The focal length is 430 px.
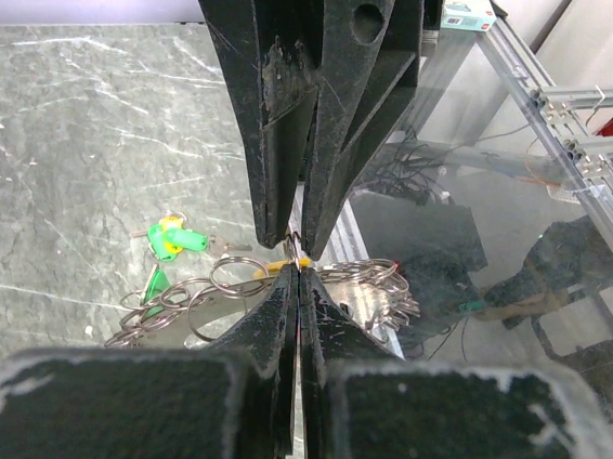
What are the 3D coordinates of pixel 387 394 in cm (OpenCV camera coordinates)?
(0.6, 1.3, 3.3)

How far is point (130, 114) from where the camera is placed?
1.880 feet

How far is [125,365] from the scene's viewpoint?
3.4 cm

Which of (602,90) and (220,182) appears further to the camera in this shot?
(602,90)

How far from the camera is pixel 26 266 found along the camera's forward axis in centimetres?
44.8

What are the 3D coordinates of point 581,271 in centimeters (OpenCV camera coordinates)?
(39.1, 5.9, 60.1)

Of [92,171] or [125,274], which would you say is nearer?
[125,274]

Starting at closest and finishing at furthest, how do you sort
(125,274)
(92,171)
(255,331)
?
(255,331) < (125,274) < (92,171)

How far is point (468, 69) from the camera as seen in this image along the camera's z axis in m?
0.804

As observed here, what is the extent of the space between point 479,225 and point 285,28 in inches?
21.60

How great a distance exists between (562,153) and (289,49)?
0.731 meters

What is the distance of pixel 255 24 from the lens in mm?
112

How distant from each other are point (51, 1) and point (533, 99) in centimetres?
82.5

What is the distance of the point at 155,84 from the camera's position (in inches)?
23.90

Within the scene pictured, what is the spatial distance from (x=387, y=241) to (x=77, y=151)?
41.3 centimetres

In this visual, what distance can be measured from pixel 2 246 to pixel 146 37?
38.4 cm

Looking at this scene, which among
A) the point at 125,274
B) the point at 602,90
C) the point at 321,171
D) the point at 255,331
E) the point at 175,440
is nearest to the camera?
the point at 175,440

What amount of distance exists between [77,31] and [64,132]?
0.201 m

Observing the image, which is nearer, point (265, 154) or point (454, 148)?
point (265, 154)

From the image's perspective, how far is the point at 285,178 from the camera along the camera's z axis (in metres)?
0.149

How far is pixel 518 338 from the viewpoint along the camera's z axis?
0.527 meters

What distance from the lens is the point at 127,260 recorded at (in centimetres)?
47.2

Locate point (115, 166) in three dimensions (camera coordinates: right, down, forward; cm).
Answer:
(-24.0, -8.0, 52.8)
